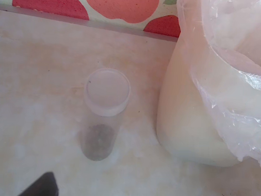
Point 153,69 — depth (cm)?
Looks like 51.7 centimetres.
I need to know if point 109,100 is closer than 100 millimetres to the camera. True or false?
false
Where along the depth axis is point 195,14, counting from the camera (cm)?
Approximately 23.2 centimetres.
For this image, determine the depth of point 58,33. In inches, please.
Around 20.7 inches.
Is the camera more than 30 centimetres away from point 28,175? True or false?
true
